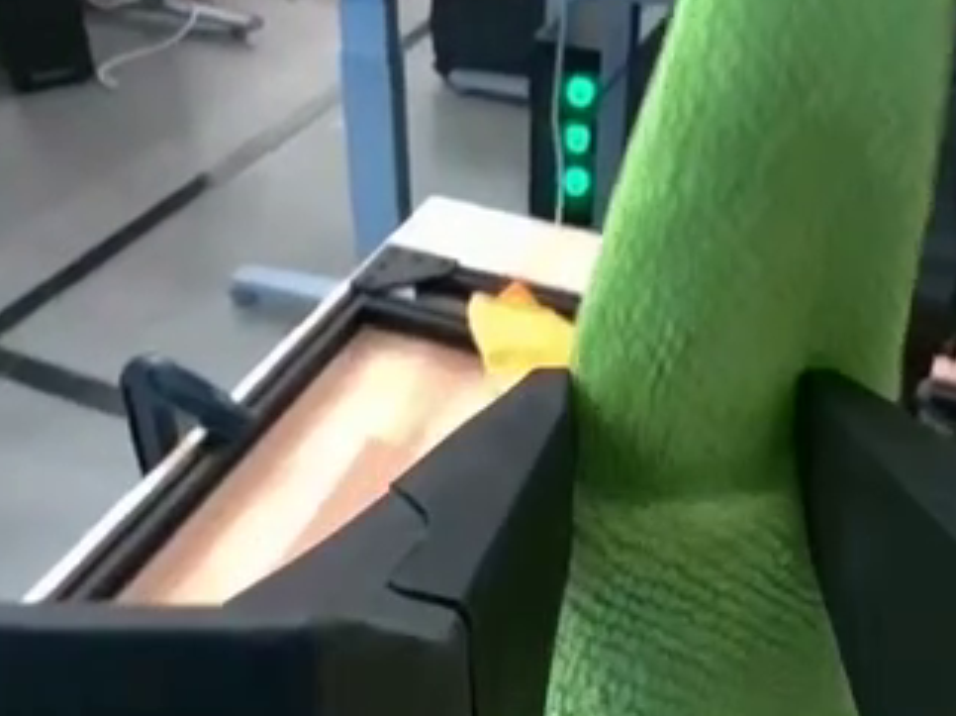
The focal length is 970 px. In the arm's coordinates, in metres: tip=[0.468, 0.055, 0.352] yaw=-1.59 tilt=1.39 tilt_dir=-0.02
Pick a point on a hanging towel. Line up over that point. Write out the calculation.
Hanging towel: pixel (725, 182)
Where the gripper would land: (698, 419)
Offset right in the image ≈ 0.000 m
Offset up in the image ≈ 0.000 m
Image right, in the arm's axes = (cos(yaw), sin(yaw)) = (cos(-1.59), sin(-1.59)) = (-0.019, -1.000)
Image up, in the arm's axes = (-sin(yaw), cos(yaw)) = (1.000, -0.019)
Move = offset right · image right + offset up · image up = 0.000 · (-0.019, -1.000) + 0.000 · (1.000, -0.019) = (0.000, 0.000) m
Target = tip + move = (0.468, 0.055) + (0.000, 0.000) = (0.468, 0.055) m
Distance to move = √(0.000² + 0.000²) = 0.000 m
Lined up already (within 0.02 m)? 0.000 < 0.02, so yes
